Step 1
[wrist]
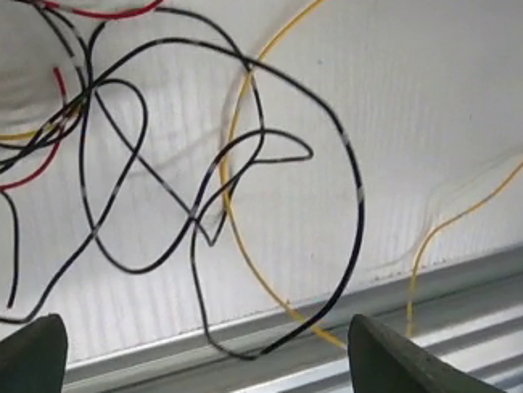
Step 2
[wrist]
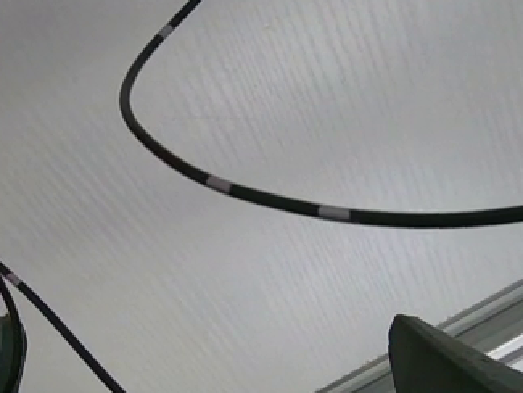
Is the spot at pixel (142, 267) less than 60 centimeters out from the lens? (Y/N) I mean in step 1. Y
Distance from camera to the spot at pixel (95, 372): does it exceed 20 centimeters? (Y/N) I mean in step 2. Y
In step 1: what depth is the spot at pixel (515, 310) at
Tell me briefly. It's about 34.3 centimeters away.
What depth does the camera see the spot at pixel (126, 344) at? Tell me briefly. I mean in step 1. I'd estimate 24.3 centimeters.
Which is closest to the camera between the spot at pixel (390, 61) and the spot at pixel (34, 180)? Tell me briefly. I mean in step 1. The closer one is the spot at pixel (34, 180).
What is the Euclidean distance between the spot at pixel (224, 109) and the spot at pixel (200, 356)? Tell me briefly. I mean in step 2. They're about 12.7 centimeters apart.
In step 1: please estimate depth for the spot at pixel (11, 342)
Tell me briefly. Looks like 11.6 centimeters.
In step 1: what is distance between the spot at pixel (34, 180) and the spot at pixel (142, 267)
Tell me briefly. 5.4 centimeters
